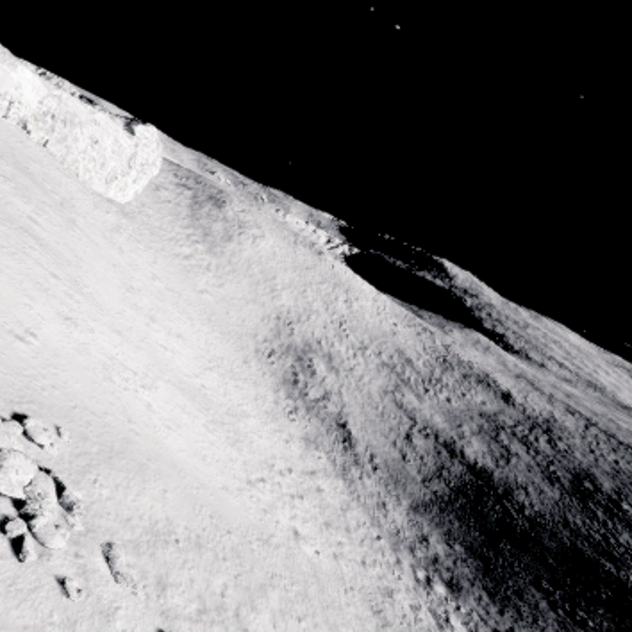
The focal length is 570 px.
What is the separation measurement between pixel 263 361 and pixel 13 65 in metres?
31.2

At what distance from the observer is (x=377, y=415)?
5752 centimetres

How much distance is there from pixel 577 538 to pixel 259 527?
36883mm

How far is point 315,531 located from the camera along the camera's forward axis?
31.1 m

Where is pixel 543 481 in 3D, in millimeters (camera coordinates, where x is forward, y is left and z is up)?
(59924, -23022, -16283)

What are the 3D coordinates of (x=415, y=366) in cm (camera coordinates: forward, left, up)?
(7580, -1295, -621)

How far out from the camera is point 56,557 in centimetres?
1191

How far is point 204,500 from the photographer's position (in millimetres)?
21863

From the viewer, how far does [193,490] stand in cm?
2172

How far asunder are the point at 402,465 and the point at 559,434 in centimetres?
3549

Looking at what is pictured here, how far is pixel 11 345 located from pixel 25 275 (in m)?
5.47

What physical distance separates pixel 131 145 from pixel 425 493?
132ft

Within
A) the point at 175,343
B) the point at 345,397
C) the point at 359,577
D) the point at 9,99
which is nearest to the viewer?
the point at 359,577

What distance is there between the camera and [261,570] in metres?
21.2

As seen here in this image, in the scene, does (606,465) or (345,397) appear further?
(606,465)

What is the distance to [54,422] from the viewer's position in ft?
53.6

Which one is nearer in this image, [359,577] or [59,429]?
[59,429]

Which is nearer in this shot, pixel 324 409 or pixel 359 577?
pixel 359 577

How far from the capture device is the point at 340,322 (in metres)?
73.6

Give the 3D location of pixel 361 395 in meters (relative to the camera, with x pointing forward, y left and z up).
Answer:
(59.31, -4.63, -7.71)

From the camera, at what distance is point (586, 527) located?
53349mm

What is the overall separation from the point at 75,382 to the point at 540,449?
61070mm

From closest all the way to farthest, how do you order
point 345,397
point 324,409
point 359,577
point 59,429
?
point 59,429
point 359,577
point 324,409
point 345,397
